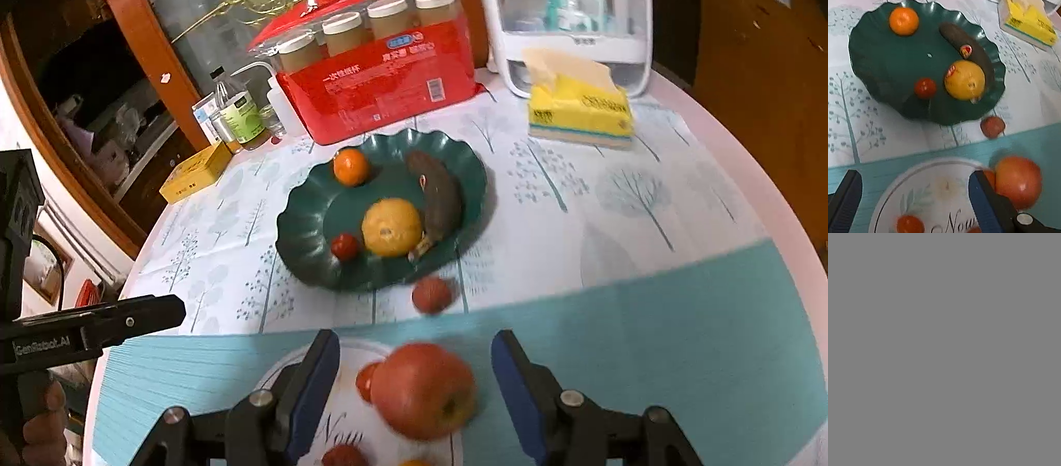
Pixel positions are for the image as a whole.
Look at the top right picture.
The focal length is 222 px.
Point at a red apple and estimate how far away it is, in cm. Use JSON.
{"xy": [1018, 181], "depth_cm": 21.4}
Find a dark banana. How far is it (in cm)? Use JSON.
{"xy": [968, 48], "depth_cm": 32.1}
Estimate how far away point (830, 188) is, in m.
0.22
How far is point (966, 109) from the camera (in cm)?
29.3
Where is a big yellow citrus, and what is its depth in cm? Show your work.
Position in the image: (965, 80)
Edges: (956, 99), (975, 63)
Span in pixels = √((975 - 956)² + (99 - 63)²) = 41 px
Physical span ≈ 5.3 cm
Distance = focal length × physical span / span in pixels = 222 × 5.3 / 41 = 28.7 cm
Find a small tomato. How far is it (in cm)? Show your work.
Position in the image: (925, 87)
Edges: (913, 88), (936, 88)
Span in pixels = 936 - 913 = 23 px
Physical span ≈ 2.9 cm
Distance = focal length × physical span / span in pixels = 222 × 2.9 / 23 = 28.0 cm
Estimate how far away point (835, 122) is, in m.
0.26
